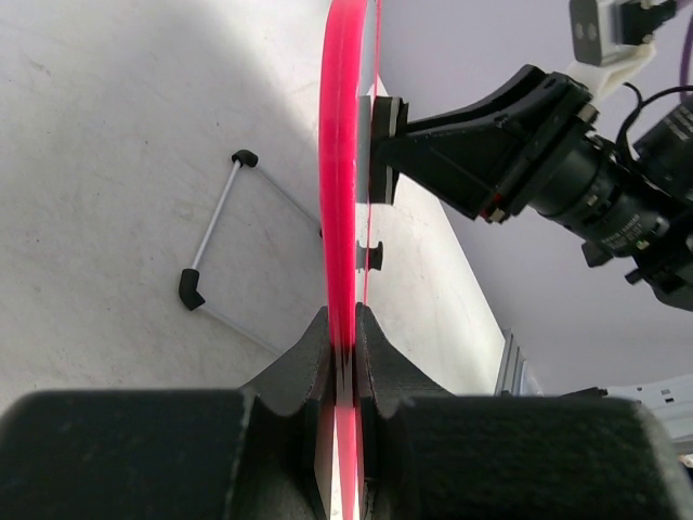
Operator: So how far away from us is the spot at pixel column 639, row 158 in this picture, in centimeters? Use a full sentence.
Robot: The estimated depth of the spot at pixel column 639, row 158 from the camera is 28.7cm.
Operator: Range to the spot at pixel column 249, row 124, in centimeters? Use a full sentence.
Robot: Looking through the camera, the spot at pixel column 249, row 124 is about 37.7cm away.
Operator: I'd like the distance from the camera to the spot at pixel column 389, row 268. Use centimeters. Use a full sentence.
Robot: The spot at pixel column 389, row 268 is at a depth of 51.5cm.
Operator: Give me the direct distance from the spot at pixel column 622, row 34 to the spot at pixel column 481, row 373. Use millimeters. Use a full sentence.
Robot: Going straight from the spot at pixel column 622, row 34 to the spot at pixel column 481, row 373 covers 516mm.
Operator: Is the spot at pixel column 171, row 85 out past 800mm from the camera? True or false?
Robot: false
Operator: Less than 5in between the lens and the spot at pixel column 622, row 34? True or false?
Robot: false
